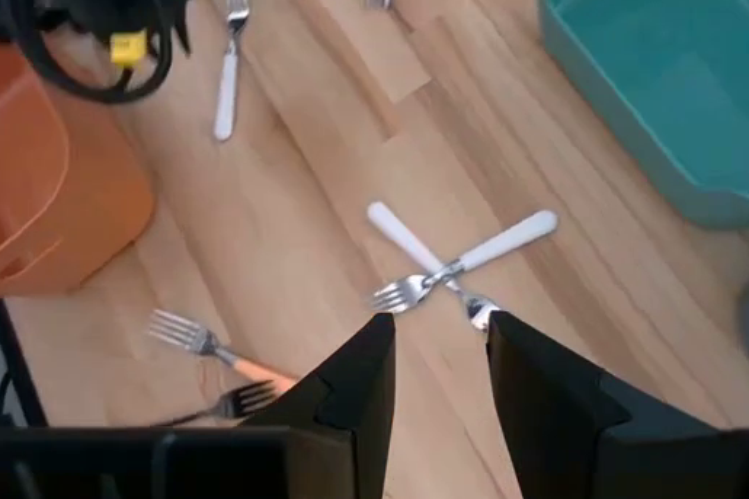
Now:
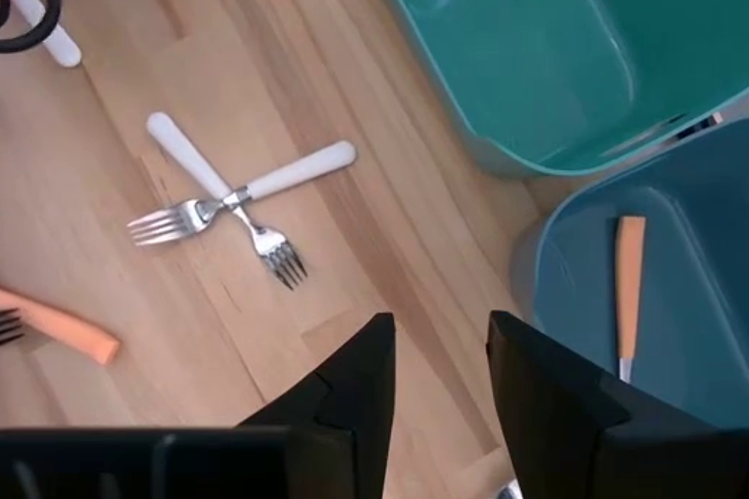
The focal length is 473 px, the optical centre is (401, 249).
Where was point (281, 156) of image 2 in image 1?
[486, 230]
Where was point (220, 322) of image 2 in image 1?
[440, 390]
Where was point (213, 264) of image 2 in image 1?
[430, 334]
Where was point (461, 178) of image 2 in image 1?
[668, 235]
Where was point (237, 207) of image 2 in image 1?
[451, 279]
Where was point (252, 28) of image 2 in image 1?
[450, 122]
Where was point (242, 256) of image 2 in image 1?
[456, 326]
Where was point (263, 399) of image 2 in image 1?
[487, 468]
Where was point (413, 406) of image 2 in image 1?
hidden
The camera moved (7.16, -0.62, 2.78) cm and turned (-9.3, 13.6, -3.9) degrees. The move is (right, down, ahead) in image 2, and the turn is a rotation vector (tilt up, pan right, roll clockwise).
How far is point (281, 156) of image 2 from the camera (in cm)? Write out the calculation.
In image 1: (486, 230)
Lens distortion: small
Corrected for the turn = (486, 230) rotated by (9.3, -13.6, 3.9) degrees = (377, 155)
Shift in x = 377 - 281 = 96 px
Pixels from centre = 377 - 401 = -24 px
Depth = (focal length × move right - pixels from centre × move ahead) / shift = (473 × 7.16 - (-24) × 2.78) / 96 = (3386.68 - (-66.72)) / 96 = 3453.4 / 96 = 36.0 cm
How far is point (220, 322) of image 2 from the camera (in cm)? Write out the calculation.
In image 1: (440, 390)
Lens distortion: small
Corrected for the turn = (440, 390) rotated by (9.3, -13.6, 3.9) degrees = (321, 309)
Shift in x = 321 - 220 = 101 px
Pixels from centre = 321 - 401 = -80 px
Depth = (focal length × move right - pixels from centre × move ahead) / shift = (473 × 7.16 - (-80) × 2.78) / 101 = (3386.68 - (-222.4)) / 101 = 3609.08 / 101 = 35.7 cm
